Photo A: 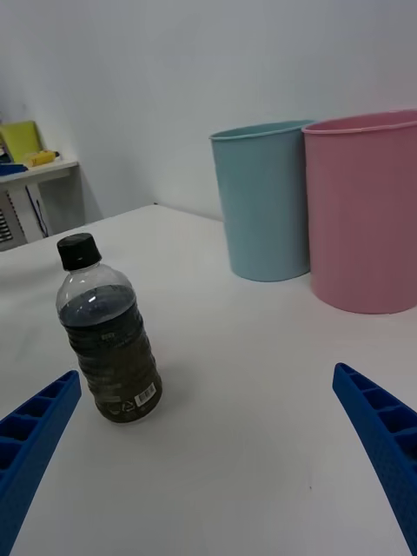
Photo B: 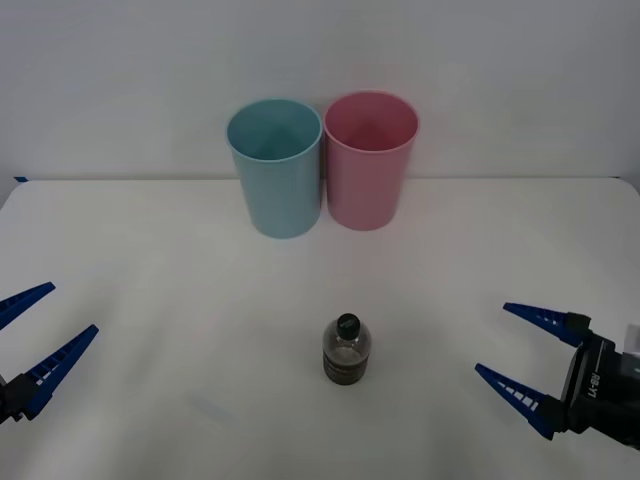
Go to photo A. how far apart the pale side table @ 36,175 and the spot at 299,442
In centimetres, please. 167.6 centimetres
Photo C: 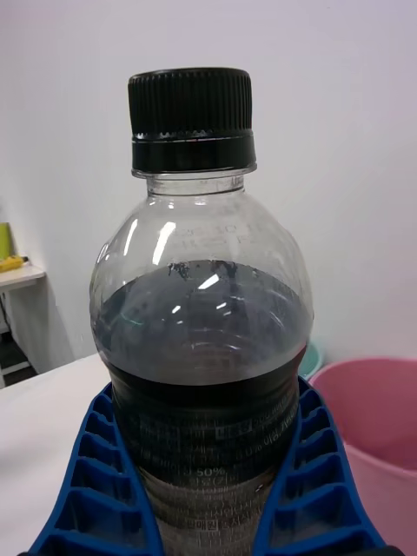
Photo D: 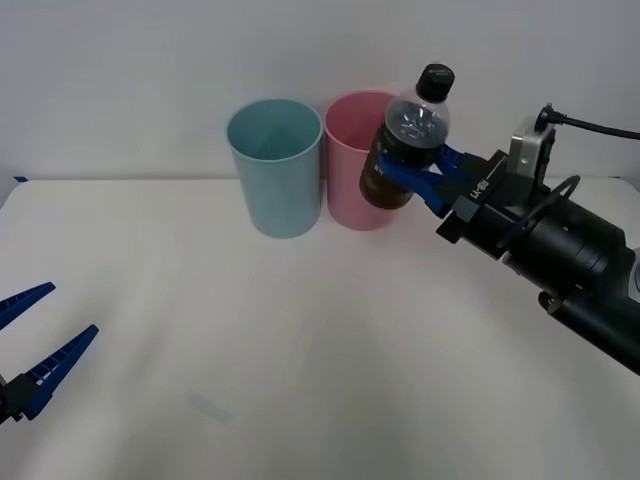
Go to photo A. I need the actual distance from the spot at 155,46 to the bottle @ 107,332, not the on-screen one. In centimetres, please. 79.9 centimetres
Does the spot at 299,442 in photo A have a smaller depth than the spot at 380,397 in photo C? yes
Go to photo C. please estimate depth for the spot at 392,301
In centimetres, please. 36.6 centimetres
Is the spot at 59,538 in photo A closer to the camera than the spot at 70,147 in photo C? yes
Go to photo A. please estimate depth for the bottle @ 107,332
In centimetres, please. 28.5 centimetres
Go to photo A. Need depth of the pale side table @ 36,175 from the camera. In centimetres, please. 157.7 centimetres
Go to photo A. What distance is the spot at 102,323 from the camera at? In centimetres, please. 28.1 centimetres
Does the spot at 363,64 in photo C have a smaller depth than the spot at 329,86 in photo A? yes
